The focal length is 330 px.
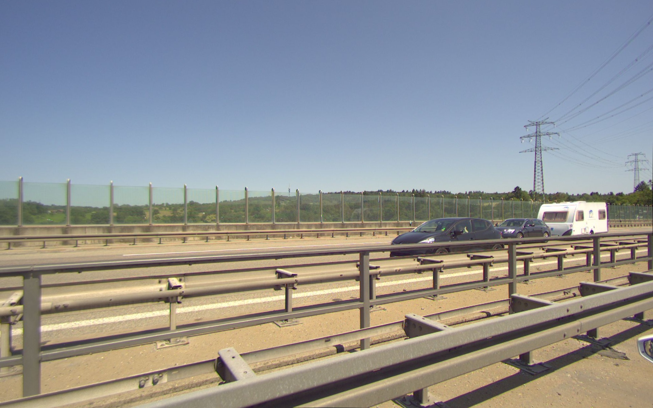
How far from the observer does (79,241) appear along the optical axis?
18.5 m

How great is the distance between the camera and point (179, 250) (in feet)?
51.4

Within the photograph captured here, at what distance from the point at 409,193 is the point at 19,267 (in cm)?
2787

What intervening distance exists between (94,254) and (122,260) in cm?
343

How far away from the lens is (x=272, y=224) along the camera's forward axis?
2443 centimetres

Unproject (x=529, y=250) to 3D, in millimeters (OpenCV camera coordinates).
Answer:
(4151, 885, 6951)

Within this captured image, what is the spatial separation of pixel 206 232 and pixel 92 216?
620cm

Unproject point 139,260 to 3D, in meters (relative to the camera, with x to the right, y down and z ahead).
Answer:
(-6.50, 1.79, 11.51)

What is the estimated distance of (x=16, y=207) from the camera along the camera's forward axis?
57.1ft

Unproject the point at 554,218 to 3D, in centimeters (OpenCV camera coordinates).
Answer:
(1599, 85, 2377)

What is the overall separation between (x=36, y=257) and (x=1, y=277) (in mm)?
5640

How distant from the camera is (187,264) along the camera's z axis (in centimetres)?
1048

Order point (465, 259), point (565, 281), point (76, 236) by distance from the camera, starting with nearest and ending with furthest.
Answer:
1. point (465, 259)
2. point (565, 281)
3. point (76, 236)

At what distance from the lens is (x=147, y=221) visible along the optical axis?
2048 centimetres

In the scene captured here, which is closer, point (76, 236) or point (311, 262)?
point (311, 262)

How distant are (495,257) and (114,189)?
67.8 feet

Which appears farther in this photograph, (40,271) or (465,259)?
(40,271)

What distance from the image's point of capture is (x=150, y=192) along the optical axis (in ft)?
67.3

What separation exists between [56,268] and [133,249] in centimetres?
664

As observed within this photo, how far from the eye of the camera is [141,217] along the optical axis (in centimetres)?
2033

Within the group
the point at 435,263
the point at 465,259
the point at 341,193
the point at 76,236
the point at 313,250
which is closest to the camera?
the point at 435,263

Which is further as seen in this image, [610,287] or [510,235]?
[610,287]

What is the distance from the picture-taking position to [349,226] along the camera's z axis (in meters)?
26.4
